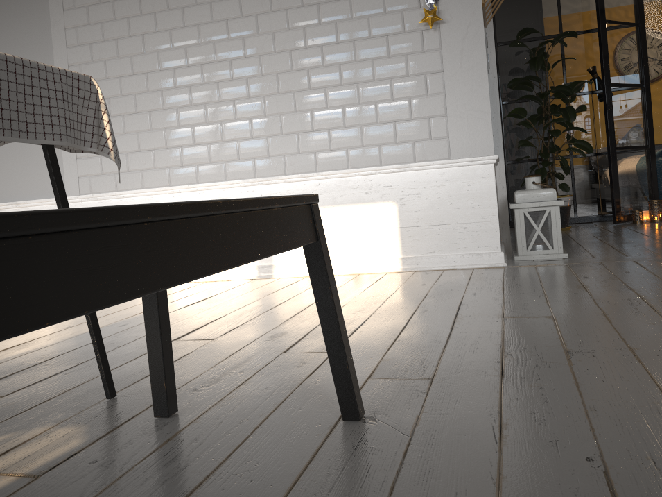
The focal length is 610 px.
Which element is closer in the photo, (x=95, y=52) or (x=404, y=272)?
(x=404, y=272)

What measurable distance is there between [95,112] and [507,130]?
198 inches

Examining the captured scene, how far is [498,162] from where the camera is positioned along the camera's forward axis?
148 inches

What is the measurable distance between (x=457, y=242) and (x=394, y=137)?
680 mm

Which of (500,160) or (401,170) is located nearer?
(401,170)

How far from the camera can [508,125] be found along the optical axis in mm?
5865

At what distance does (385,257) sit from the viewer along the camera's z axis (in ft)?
11.4

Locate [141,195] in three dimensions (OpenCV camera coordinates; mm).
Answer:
(-1198, -335, 3867)

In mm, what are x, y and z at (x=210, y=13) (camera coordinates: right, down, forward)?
(-725, -1408, 3599)

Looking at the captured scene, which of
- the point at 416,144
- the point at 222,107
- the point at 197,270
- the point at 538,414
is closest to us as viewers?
the point at 197,270

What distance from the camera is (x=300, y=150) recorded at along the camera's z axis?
354 cm

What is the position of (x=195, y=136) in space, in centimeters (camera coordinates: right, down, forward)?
(-83, -68, 371)

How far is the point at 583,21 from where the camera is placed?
5.58 meters

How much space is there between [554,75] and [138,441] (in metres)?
5.50

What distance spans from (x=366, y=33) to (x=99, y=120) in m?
2.25

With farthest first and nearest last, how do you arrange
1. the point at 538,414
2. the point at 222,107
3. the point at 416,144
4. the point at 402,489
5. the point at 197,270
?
1. the point at 222,107
2. the point at 416,144
3. the point at 538,414
4. the point at 402,489
5. the point at 197,270

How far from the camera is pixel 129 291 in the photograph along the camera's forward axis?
0.59 meters

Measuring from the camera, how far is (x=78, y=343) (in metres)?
2.23

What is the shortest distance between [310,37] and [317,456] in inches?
111

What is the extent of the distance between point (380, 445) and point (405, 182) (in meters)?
2.42

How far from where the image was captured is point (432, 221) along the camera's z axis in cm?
339

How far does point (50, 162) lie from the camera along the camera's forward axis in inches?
53.4

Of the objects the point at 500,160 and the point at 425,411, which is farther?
the point at 500,160
